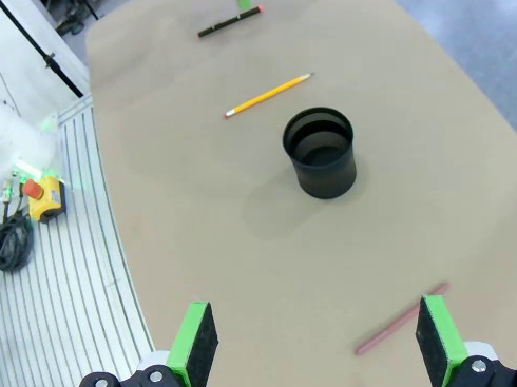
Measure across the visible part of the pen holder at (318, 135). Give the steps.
Actual size ≈ 11.8 cm
Opposite edges: (306, 109), (341, 193)
Size in the image = sqrt((341 - 306)^2 + (193 - 109)^2) = 91 px
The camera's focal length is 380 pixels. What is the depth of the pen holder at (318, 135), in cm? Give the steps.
Distance = focal length * actual size / size in the image = 380 * 11.8 / 91 = 49.3 cm
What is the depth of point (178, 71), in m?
0.651
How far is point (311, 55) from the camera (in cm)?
61.6
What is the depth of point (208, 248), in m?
0.516
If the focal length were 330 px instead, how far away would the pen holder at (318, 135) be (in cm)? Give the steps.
Distance = focal length * actual size / size in the image = 330 * 11.8 / 91 = 42.8 cm
